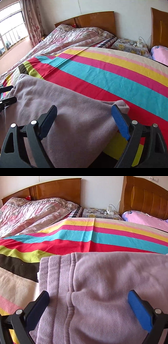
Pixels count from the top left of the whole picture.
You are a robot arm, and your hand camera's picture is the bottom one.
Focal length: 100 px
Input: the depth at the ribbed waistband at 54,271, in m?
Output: 0.127 meters.
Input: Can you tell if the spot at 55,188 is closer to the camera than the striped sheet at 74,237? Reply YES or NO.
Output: NO.
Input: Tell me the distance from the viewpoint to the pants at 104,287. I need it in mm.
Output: 110 millimeters.
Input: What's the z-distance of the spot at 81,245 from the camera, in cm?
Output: 25.5 centimeters.
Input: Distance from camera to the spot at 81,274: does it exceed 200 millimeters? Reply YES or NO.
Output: NO.
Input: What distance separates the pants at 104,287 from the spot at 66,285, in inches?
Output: 1.9 inches.
